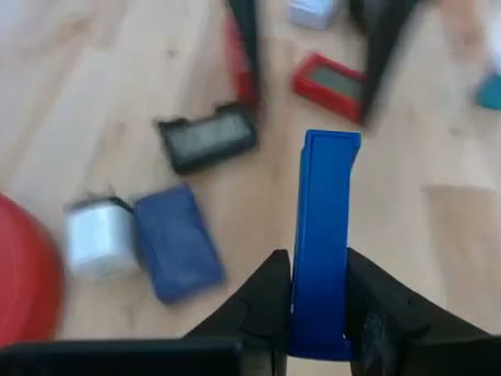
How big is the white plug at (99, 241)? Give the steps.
True size ~ 4.0 cm
Edges: (95, 199), (104, 278)
Size in the image = sqrt((104 - 95)**2 + (278 - 199)**2) = 80 px
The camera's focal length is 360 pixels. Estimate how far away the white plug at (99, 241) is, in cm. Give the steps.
Distance = focal length * true size / size in the image = 360 * 4.0 / 80 = 18.0 cm
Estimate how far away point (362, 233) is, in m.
0.21
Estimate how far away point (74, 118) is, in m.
0.25
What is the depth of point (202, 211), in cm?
21.3
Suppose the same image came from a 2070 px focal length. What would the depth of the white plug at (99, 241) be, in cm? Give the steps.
Distance = focal length * true size / size in the image = 2070 * 4.0 / 80 = 103.5 cm
